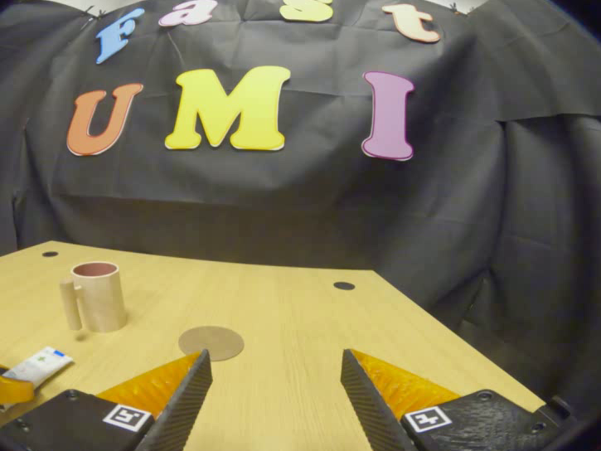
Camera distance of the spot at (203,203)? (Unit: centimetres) approx. 70.7 cm
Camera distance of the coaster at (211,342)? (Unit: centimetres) approx. 33.8 cm
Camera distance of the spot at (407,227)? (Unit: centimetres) approx. 72.9 cm
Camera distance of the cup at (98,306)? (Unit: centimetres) approx. 29.6 cm
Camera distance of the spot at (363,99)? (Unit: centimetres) approx. 68.2 cm
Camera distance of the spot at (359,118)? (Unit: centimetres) approx. 68.4 cm
